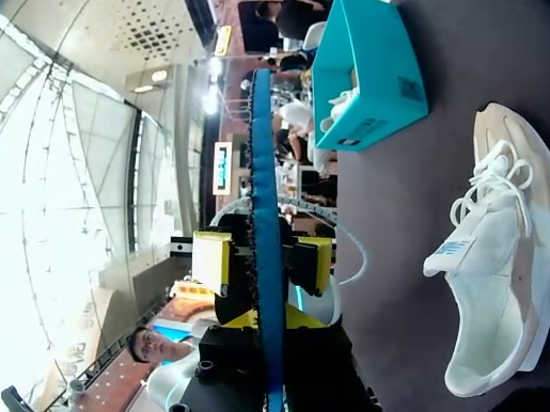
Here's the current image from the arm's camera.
Along the camera's viewing axis, the point at [294, 148] is 2.9 metres out.
Seen from the camera, the point at [92, 255] lies at a depth of 3.7 metres.
The point at [276, 31] is at a depth of 4.6 metres.
